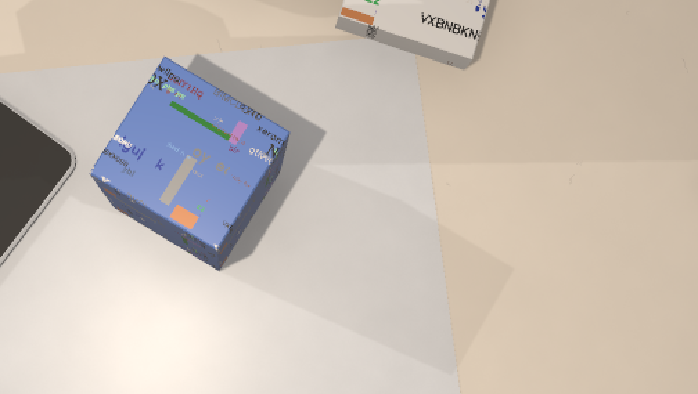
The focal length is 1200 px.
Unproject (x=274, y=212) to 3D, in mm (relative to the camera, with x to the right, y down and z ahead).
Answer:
(-45, 9, 724)

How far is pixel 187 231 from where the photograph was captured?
0.588 meters

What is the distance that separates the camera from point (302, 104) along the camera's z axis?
2.413ft

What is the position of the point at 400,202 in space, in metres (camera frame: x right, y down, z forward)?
(0.032, 0.003, 0.733)

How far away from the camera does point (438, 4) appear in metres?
0.725

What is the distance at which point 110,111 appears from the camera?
723 millimetres

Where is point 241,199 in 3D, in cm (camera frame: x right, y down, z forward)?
(-5.3, 0.1, 59.2)

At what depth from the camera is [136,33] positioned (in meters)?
0.732

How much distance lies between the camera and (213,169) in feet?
1.946

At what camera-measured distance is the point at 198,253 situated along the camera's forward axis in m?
0.675

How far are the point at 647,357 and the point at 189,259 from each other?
0.285 m

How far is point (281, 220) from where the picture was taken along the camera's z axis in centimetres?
72.4

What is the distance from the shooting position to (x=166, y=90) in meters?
0.596
